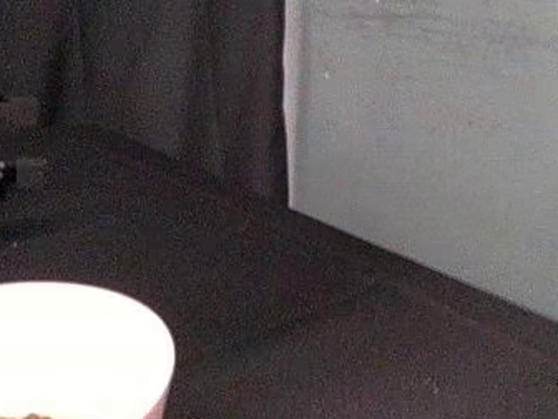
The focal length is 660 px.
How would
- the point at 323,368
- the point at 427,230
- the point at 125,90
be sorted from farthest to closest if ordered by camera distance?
1. the point at 125,90
2. the point at 427,230
3. the point at 323,368

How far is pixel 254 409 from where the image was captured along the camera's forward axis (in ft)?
1.13

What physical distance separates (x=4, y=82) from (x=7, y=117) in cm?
44.4

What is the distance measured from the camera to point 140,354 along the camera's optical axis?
282 millimetres

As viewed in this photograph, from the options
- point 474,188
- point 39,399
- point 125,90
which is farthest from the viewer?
point 125,90

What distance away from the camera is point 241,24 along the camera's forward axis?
0.94 metres

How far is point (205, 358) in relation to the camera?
0.39 m

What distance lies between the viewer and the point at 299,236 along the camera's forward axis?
553 millimetres

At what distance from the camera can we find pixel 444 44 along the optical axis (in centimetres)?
79.0

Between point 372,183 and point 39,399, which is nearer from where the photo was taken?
point 39,399

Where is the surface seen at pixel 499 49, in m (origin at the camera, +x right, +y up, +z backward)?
(0.246, 0.180, -0.736)

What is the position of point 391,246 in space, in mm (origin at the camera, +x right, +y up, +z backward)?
(158, -53, -927)

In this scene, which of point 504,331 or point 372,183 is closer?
point 504,331

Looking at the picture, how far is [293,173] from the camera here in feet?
3.45

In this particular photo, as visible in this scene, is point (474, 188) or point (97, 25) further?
point (97, 25)

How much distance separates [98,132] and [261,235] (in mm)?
409

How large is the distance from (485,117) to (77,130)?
20.66 inches

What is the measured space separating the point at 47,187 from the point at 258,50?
401mm

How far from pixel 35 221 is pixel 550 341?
427 millimetres

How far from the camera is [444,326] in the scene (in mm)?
420

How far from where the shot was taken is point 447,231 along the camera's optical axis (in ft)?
2.78

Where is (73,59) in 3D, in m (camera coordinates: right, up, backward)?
(-0.282, 0.207, -0.894)

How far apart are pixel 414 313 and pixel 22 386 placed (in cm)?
24.8
